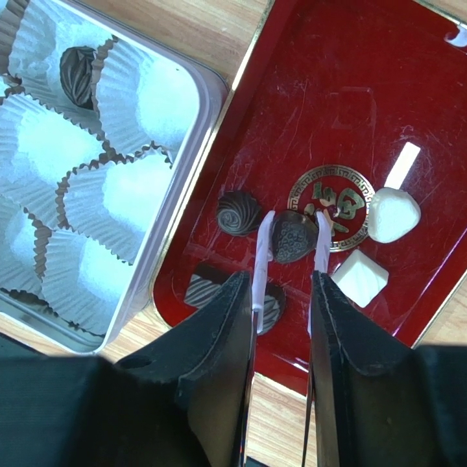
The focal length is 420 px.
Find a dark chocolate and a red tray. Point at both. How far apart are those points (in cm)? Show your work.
Dark chocolate: at (78, 56), depth ~ 23.8 cm
Red tray: at (371, 78), depth ~ 23.5 cm
Difference in the image plane ~ 16.8 cm
Depth difference = 23.8 - 23.5 = 0.3 cm
Distance = sqrt(difference in the image plane**2 + depth difference**2) = sqrt(16.8**2 + 0.3**2) = 16.8 cm
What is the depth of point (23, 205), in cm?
25.2
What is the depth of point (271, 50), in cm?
23.6
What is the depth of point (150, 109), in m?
0.25
